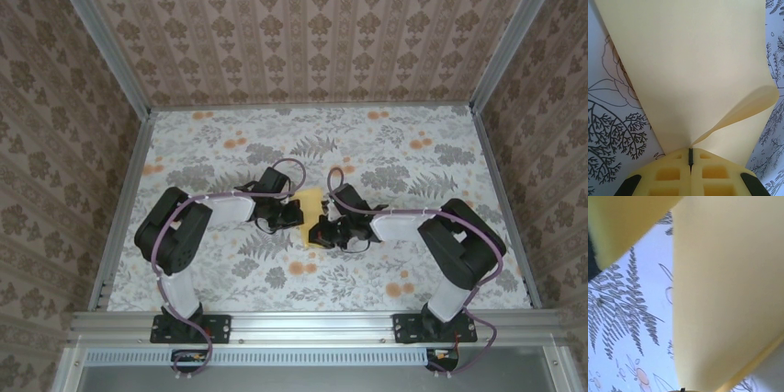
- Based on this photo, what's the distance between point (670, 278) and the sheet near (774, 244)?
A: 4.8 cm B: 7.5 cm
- A
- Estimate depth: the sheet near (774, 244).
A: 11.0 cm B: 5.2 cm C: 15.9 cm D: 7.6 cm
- D
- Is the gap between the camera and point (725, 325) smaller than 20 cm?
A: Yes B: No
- A
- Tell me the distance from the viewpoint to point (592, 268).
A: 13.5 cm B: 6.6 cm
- B
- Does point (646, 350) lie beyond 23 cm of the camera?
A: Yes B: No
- B
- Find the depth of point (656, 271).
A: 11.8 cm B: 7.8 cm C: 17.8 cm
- A
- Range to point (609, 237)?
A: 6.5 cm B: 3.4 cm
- A
